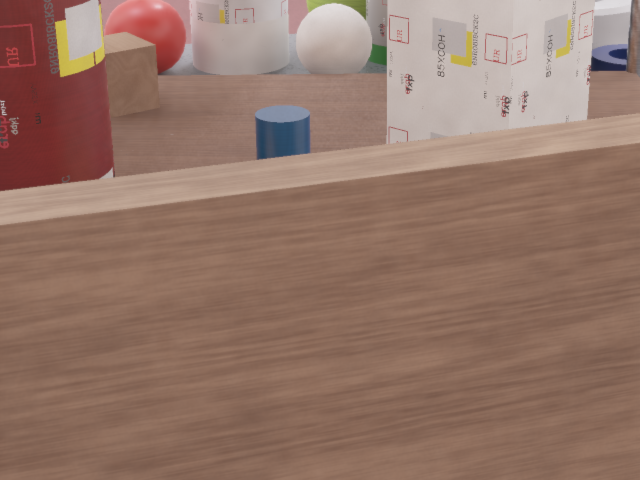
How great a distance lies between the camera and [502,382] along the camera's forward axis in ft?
1.08

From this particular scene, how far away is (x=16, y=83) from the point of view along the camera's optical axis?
0.62 metres

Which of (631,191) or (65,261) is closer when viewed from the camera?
(65,261)

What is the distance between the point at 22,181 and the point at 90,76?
0.06 meters

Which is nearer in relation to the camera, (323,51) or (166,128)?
(166,128)

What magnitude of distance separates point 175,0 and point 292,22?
0.47 metres

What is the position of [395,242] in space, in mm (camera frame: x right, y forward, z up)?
(18, 304, -1)

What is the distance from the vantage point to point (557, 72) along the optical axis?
624 mm

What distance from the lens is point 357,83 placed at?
0.91 meters

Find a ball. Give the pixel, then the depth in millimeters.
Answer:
(333, 40), 940 millimeters

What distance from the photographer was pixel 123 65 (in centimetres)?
84.1

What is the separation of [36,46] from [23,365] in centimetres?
35.8

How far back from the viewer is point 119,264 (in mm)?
285

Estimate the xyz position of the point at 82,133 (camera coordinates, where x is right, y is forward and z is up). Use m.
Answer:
(-0.118, 0.648, 0.053)

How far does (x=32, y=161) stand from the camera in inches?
25.09

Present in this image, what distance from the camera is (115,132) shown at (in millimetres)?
821

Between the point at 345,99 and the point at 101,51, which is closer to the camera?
the point at 101,51

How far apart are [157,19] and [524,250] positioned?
693 millimetres
